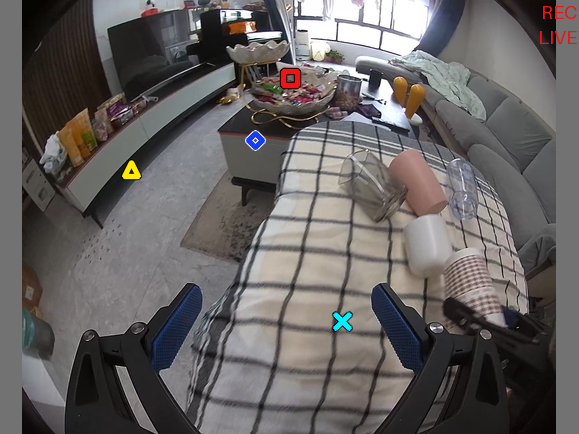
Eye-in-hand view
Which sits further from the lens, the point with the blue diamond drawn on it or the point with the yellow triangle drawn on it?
The point with the yellow triangle drawn on it.
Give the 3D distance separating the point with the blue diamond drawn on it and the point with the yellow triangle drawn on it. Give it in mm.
~1206 millimetres.
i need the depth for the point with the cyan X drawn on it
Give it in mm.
~210 millimetres.
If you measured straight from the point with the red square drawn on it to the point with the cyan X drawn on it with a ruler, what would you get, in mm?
~809 millimetres.
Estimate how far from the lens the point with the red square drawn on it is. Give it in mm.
~642 millimetres.
